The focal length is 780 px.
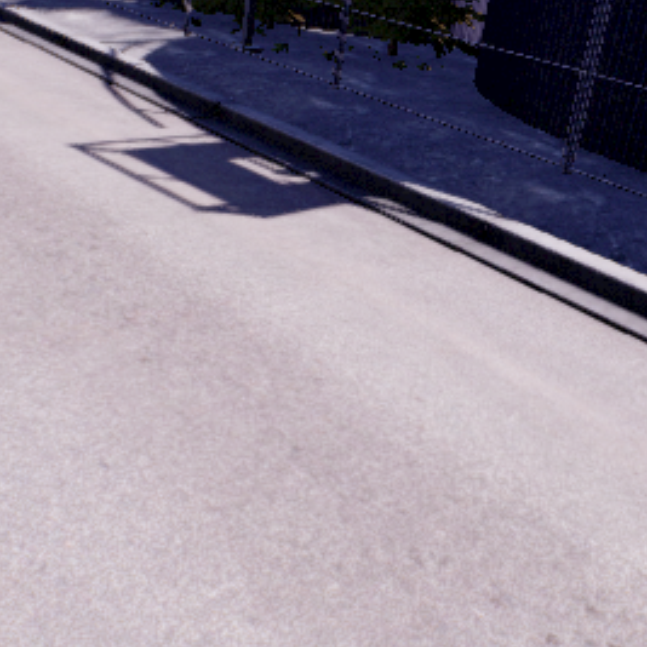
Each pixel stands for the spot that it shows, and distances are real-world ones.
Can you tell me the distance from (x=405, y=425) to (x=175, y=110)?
7729mm

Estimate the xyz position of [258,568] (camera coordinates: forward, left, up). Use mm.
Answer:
(3831, 250, -1064)

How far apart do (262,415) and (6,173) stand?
475 centimetres

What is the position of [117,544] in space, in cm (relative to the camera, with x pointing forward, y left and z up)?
(391, 87, -94)

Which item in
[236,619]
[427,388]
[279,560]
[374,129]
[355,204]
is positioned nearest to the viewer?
[236,619]

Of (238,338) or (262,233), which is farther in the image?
(262,233)

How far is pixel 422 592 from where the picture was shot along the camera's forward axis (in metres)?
3.75

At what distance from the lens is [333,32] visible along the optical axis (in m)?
22.5

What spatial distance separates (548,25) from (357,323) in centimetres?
941

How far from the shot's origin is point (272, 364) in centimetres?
541

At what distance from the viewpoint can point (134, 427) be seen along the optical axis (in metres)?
4.68

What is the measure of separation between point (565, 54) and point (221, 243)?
8345mm

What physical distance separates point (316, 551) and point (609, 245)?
592 centimetres

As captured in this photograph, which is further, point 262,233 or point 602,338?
point 262,233

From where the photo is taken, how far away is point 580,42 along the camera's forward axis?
478 inches

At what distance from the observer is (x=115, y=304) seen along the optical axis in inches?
234

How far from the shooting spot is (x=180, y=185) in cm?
848

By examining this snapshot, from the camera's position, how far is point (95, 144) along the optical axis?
9448mm

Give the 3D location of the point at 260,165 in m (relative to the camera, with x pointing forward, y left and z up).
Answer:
(9.49, 0.72, 1.95)

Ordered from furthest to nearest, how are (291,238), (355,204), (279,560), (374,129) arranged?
(374,129) → (355,204) → (291,238) → (279,560)

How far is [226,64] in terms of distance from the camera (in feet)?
49.8

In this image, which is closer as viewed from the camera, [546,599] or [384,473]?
[546,599]

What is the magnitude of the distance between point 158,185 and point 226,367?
12.1 feet
